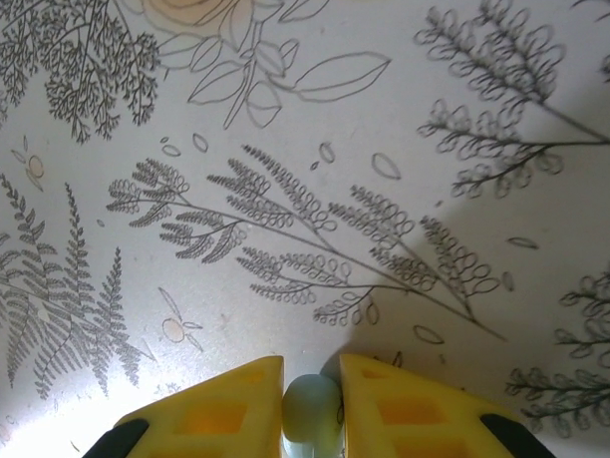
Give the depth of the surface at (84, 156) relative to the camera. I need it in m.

about 0.119 m

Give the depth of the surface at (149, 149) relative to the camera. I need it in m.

about 0.107 m

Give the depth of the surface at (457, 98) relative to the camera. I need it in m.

about 0.071 m

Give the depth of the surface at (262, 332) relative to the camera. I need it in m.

about 0.103 m

